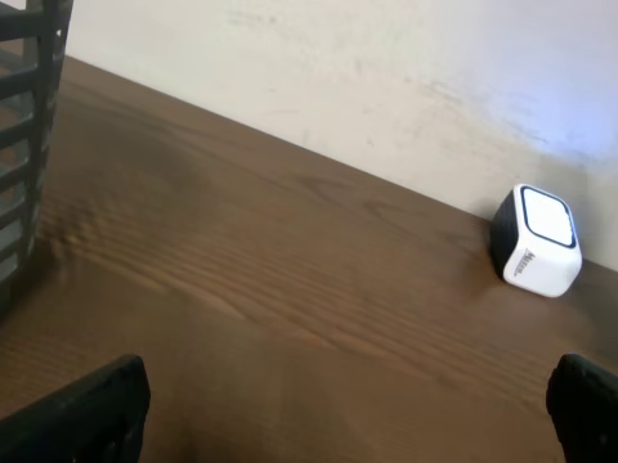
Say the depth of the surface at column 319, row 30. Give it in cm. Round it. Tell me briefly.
53 cm or so.
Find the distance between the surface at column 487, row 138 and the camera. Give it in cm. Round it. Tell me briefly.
It's 56 cm away.
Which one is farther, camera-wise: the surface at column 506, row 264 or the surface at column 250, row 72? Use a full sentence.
The surface at column 250, row 72 is the more distant one.
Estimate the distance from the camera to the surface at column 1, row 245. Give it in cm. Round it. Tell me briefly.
It's 22 cm away.
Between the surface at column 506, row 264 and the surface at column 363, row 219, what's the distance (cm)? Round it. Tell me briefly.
About 18 cm, straight-line.
